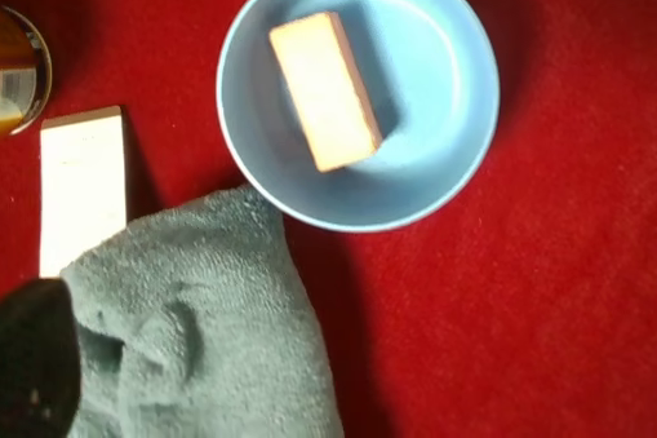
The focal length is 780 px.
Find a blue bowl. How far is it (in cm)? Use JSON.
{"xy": [422, 49], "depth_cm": 36.6}
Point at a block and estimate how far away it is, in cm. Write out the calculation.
Position in the image: (313, 51)
Opposite edges: (301, 19), (353, 161)
Span in pixels = √((353 − 301)² + (161 − 19)²) = 151 px
Actual span ≈ 6.5 cm
Depth = focal length × actual span ÷ span in pixels = 780 × 6.5 ÷ 151 = 33.6 cm
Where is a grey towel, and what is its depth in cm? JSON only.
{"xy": [202, 341], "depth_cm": 32.0}
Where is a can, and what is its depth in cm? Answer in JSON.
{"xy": [3, 57], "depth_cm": 33.7}
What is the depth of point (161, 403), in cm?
31.5
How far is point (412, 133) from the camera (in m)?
0.371
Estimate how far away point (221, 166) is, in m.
0.380
